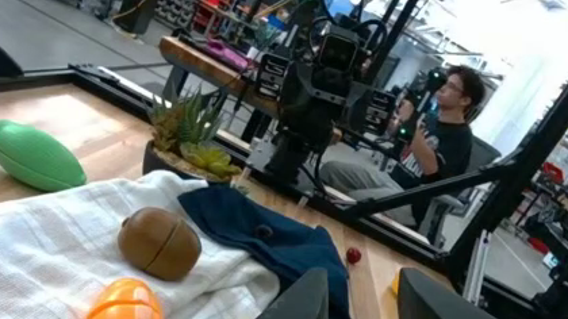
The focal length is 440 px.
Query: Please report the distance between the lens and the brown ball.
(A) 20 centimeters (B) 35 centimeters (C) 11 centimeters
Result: (B) 35 centimeters
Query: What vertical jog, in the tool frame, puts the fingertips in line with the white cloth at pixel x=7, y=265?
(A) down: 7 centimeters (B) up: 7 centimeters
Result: (A) down: 7 centimeters
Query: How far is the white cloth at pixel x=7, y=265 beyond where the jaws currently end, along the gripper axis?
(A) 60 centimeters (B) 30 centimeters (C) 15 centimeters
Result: (C) 15 centimeters
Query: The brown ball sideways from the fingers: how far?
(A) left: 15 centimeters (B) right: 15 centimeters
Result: (A) left: 15 centimeters
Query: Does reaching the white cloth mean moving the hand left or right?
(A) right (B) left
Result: (B) left
